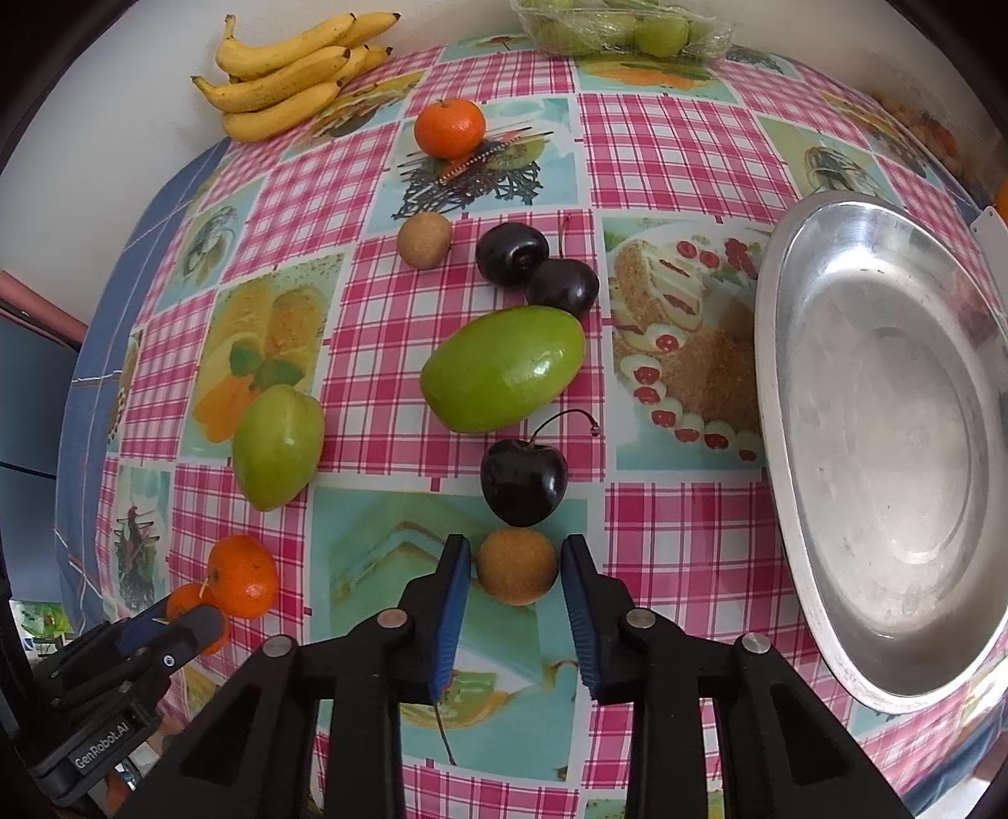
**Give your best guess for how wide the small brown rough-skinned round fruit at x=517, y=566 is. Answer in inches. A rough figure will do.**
1 in

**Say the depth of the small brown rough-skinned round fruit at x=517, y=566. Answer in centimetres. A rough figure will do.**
11 cm

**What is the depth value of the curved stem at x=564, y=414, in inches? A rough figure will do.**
5 in

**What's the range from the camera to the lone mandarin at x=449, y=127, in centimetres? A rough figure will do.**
15 cm

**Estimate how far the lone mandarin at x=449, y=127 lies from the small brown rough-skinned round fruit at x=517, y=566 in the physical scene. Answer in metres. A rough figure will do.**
0.21 m

